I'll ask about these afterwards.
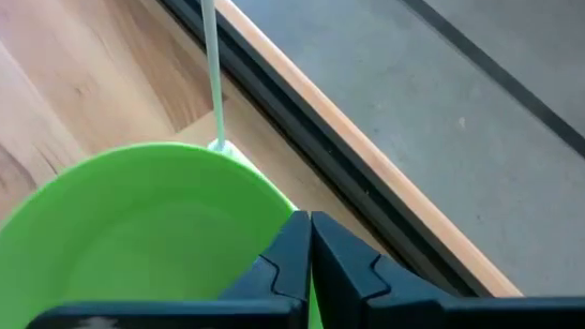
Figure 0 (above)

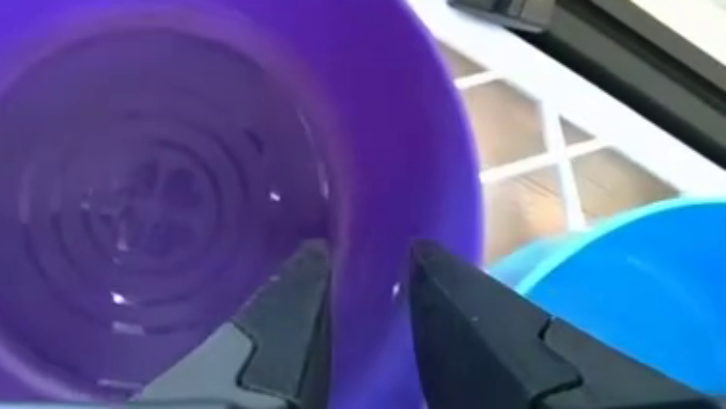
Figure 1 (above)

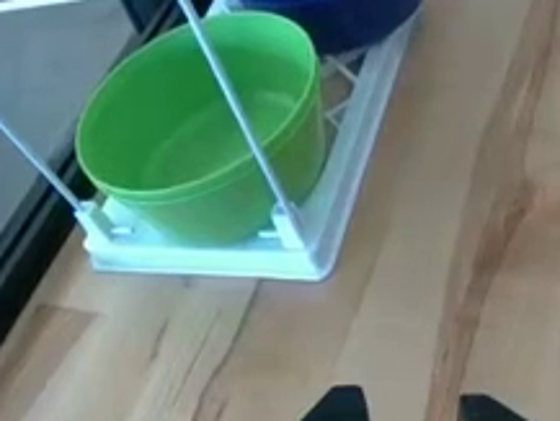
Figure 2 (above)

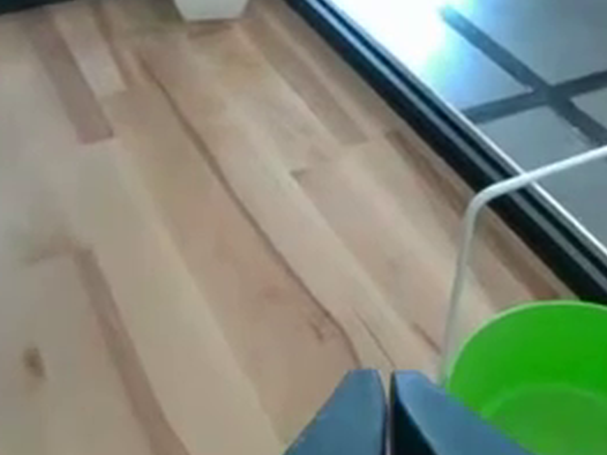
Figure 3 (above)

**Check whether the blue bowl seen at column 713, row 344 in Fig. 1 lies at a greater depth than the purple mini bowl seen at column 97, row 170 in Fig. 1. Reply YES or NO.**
YES.

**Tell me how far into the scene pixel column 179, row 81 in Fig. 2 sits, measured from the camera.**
Approximately 459 millimetres.

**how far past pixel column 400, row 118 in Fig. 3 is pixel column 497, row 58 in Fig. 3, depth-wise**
Approximately 1727 millimetres.

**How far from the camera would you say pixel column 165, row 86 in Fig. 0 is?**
Approximately 219 millimetres.

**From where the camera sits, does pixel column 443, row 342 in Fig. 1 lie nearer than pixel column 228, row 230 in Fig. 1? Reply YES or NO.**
YES.

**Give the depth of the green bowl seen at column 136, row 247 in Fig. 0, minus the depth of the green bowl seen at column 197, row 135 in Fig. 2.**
-307 millimetres.

